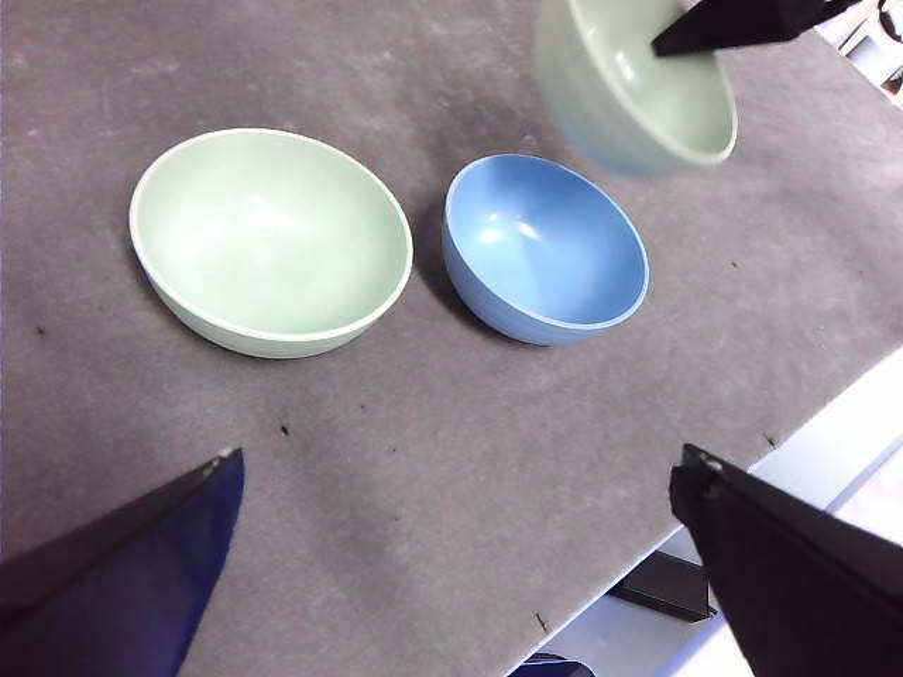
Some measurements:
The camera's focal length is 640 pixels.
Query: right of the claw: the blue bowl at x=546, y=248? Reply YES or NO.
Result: YES.
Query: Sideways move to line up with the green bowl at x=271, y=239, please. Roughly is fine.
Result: Left by 11 centimetres.
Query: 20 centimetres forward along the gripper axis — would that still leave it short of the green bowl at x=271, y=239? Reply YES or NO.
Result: YES.
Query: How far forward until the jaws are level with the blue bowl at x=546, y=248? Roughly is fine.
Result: 33 centimetres.
